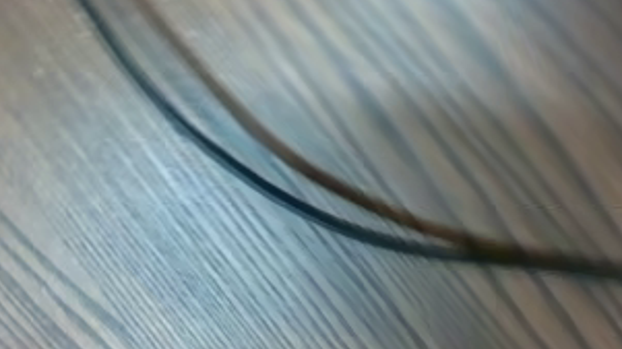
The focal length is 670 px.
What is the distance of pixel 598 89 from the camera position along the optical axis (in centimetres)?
16.3

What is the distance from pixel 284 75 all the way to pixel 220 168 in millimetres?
36

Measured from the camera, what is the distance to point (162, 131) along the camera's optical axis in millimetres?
205

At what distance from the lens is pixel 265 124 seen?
19.3 centimetres

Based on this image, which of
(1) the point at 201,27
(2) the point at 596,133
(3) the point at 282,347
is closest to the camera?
(2) the point at 596,133

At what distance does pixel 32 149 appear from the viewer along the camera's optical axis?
22.5cm

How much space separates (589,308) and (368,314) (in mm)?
58

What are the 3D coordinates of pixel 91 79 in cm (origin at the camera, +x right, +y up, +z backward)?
(-7.1, 3.1, -20.8)

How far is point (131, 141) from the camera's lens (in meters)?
0.210

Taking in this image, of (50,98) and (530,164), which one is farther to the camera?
(50,98)

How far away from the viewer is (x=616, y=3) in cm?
15.7

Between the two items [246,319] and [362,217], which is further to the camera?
[246,319]

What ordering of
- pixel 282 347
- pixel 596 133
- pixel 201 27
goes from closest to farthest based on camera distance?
pixel 596 133 → pixel 201 27 → pixel 282 347

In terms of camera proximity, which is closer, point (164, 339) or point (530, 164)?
point (530, 164)

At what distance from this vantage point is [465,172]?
0.179 metres

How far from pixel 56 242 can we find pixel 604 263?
0.572 feet

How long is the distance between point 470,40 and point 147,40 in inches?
3.63

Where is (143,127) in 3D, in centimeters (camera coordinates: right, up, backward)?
(-5.3, 1.5, -20.7)

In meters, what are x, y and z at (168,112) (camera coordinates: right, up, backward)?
(-0.044, 0.019, -0.202)

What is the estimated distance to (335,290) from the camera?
0.662ft

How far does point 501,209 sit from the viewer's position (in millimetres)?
179

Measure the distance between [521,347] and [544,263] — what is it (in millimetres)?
26
